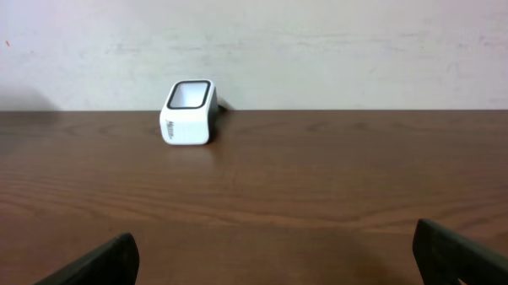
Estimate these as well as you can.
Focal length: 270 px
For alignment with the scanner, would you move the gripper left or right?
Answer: left
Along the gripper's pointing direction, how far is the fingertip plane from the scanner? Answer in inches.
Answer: 15.0 inches
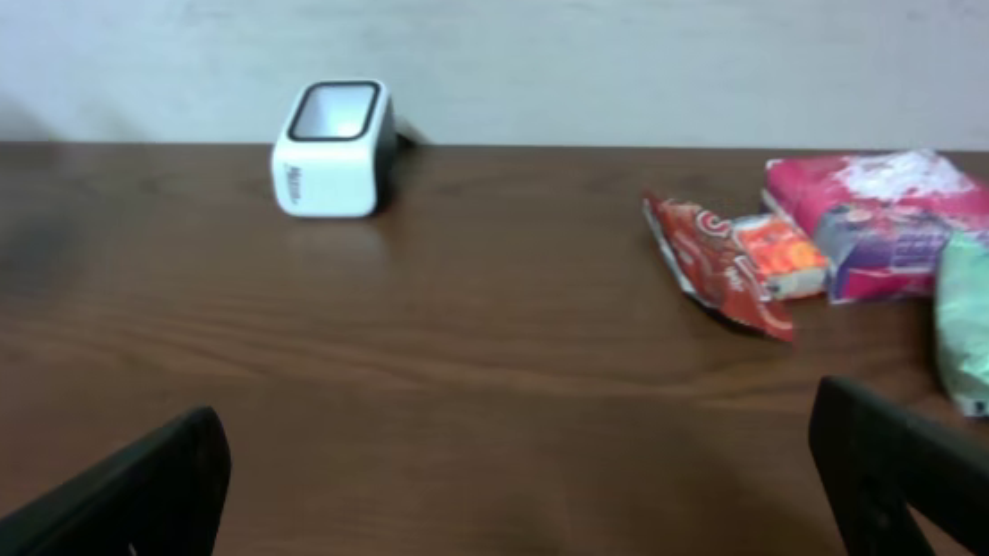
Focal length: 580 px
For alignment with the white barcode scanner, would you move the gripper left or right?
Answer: left
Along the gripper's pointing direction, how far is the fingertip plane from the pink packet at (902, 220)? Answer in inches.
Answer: 10.1 inches
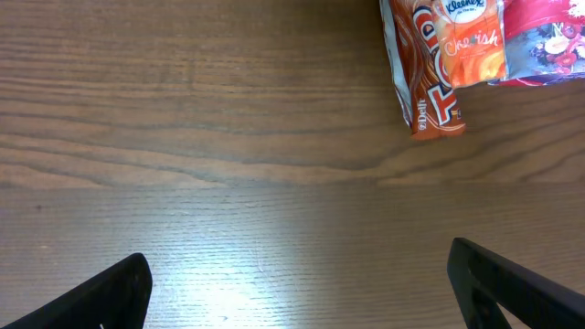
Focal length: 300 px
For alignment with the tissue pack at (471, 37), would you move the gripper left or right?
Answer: right
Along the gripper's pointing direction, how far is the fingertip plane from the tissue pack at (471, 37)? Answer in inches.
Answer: 7.3 inches
